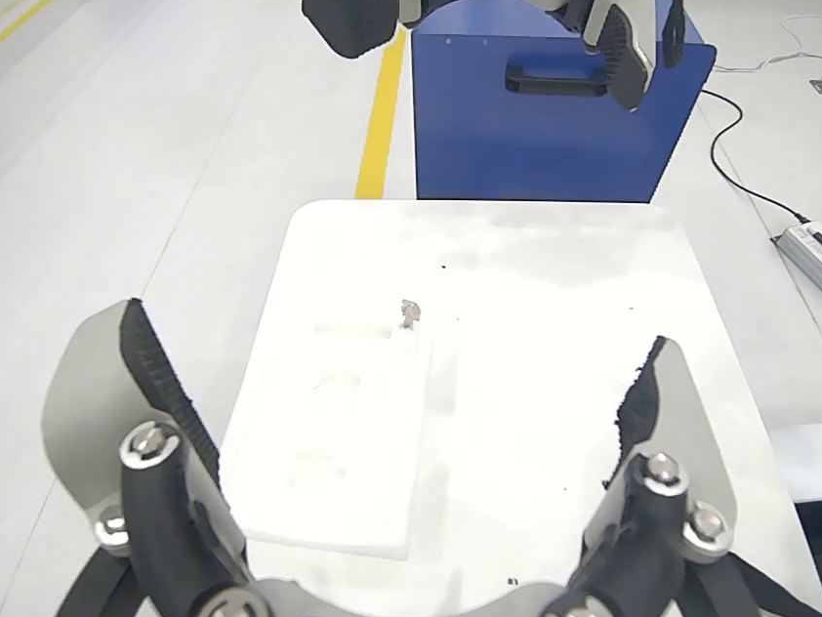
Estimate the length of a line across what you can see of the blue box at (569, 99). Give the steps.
True span ≈ 40.5 cm
Endpoints: (413, 96), (695, 103)
Span in the image = √((695 − 413)² + (103 − 96)²) = 282 px
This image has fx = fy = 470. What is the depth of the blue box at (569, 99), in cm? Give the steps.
Distance from the camera = focal length × true span ÷ span in the image = 470 × 40.5 ÷ 282 = 67.5 cm
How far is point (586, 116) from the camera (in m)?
0.682
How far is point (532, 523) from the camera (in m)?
0.458
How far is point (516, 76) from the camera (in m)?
0.638
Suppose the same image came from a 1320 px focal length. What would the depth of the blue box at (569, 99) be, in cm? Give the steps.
Distance from the camera = focal length × true span ÷ span in the image = 1320 × 40.5 ÷ 282 = 189.6 cm
